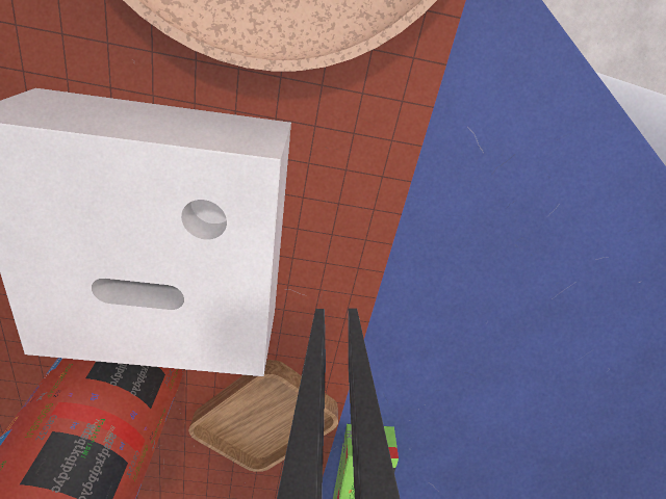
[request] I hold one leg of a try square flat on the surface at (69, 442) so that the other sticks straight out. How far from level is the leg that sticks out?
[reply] 0 degrees
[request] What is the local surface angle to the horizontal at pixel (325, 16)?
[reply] 22 degrees
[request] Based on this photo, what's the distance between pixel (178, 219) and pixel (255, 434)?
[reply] 7.7 inches
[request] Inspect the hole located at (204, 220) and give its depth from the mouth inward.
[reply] 0.5 inches
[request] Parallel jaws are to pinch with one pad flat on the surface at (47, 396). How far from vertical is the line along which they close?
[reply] 90 degrees
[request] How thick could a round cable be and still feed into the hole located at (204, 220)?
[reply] 0.7 inches
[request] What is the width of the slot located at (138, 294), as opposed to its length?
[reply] 0.5 inches
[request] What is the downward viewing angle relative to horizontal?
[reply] 59 degrees
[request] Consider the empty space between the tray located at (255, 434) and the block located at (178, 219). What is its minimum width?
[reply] 1.5 inches
